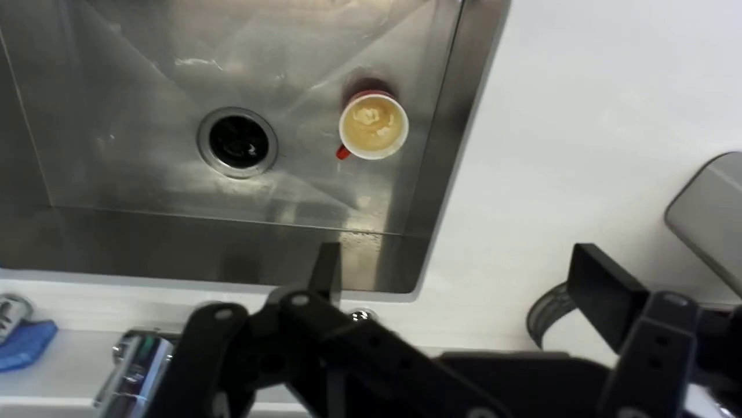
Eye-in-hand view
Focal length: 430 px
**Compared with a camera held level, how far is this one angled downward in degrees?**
55

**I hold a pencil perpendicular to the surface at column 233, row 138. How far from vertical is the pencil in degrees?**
0

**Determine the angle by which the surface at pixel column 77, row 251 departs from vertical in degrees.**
10

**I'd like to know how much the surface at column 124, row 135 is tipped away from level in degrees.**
1

